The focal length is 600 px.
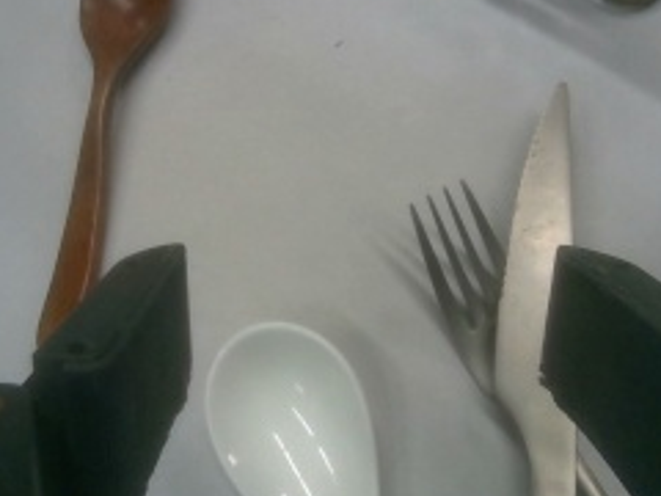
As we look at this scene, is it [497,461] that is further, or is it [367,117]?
[367,117]

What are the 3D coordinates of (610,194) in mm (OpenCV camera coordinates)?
(84, -16, 183)

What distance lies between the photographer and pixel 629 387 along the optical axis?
7.7 centimetres

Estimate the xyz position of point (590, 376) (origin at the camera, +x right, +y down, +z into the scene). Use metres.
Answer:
(0.036, 0.018, 0.084)

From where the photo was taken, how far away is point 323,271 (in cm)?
18.9

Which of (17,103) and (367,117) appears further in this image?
(17,103)

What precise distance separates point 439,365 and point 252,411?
54mm

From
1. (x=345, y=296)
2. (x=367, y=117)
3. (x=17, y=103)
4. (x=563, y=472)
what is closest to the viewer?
(x=563, y=472)

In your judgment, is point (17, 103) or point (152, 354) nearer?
point (152, 354)

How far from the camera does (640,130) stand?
18.9 cm

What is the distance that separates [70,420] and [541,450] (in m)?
0.124

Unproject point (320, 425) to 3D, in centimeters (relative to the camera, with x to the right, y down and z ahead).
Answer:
(-0.3, 4.6, 15.7)

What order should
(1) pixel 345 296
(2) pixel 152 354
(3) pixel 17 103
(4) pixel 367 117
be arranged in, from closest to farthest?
(2) pixel 152 354 → (1) pixel 345 296 → (4) pixel 367 117 → (3) pixel 17 103

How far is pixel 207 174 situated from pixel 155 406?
5.57 inches

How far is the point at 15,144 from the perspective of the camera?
0.763 ft

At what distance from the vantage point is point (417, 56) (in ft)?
0.705

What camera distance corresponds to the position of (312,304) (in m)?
0.186

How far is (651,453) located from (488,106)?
14.9cm

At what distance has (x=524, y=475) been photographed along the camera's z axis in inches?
6.21

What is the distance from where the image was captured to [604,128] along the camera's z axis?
0.192m

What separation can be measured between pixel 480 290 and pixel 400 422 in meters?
0.045

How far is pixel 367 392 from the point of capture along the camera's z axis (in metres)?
0.173

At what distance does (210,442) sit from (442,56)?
150 mm
